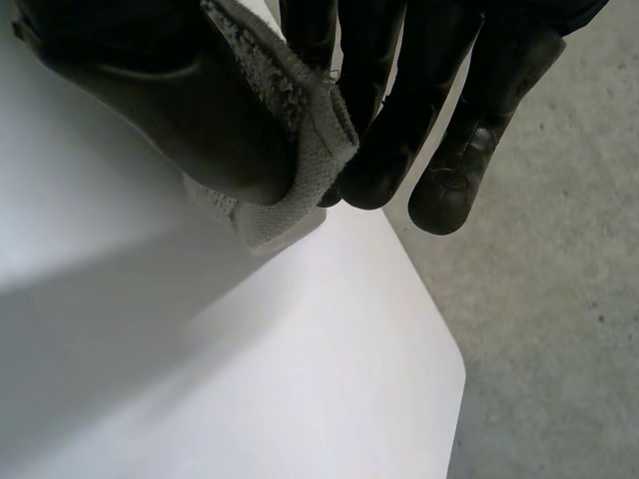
Relative to the camera, the surface at (157,220) is deeper than the surface at (172,460) by 6.9 cm.
From the look of it, the surface at (604,356) is 57.3 cm from the camera.
Measured from the camera, the farther of the surface at (22,96) and the surface at (547,275) is the surface at (547,275).
The distance of the surface at (157,220) from the surface at (172,460) is about 16.0 cm.
The surface at (179,439) has a depth from the camera of 23.1 cm.
The surface at (229,325) is at a depth of 30.0 cm.
